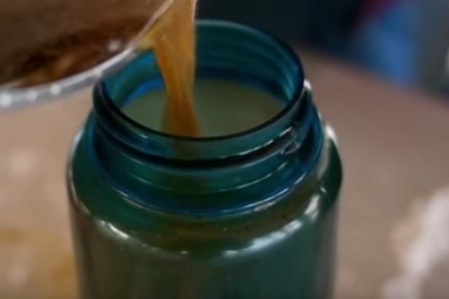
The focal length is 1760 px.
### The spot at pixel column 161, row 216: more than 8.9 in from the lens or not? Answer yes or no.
yes

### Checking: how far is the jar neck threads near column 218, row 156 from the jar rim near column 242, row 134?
~0.9 cm

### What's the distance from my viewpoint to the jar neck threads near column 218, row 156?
~49.7 cm

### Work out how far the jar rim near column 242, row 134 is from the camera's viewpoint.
~49.6 cm

